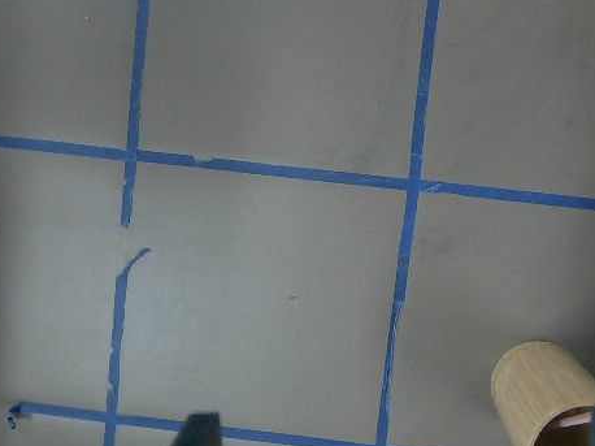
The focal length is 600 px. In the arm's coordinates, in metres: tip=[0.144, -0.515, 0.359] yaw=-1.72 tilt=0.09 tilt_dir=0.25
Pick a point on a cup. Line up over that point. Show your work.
Cup: pixel (541, 385)
Going straight down, the gripper lands at: (388, 259)
Offset right in the picture ~ 0.108 m
Offset up in the picture ~ -0.085 m
Picture right, in the arm's axes = (cos(yaw), sin(yaw)) = (cos(-1.72), sin(-1.72)) = (-0.149, -0.989)
Picture up, in the arm's axes = (-sin(yaw), cos(yaw)) = (0.989, -0.149)
Move = offset right * picture right + offset up * picture up = 0.108 * (-0.149, -0.989) + (-0.085) * (0.989, -0.149) = (-0.100, -0.094) m
New position = tip + move = (0.144, -0.515) + (-0.100, -0.094) = (0.044, -0.609) m
Distance to move = sqrt((-0.100)**2 + (-0.094)**2) = 0.137 m
Lined up before the move (within 0.02 m)? 0.137 >= 0.02, so no
